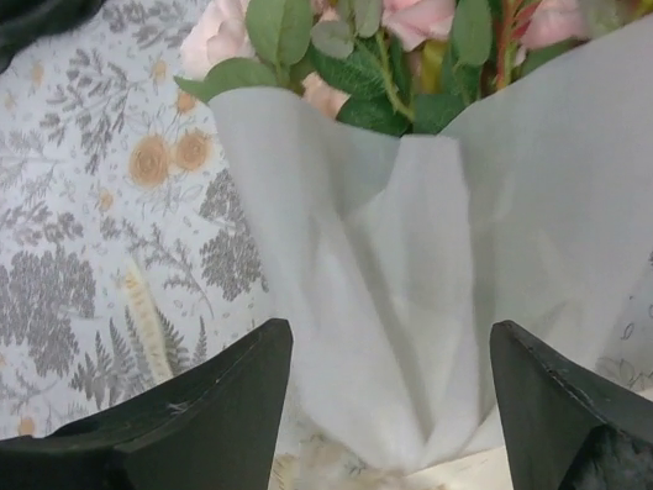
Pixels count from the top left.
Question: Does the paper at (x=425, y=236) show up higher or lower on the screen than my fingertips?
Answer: Higher

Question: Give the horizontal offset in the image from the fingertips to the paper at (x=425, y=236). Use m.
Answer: Right 0.016 meters

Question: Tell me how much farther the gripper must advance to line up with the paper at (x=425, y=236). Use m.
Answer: 0.088 meters

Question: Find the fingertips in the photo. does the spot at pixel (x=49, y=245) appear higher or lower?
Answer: Higher

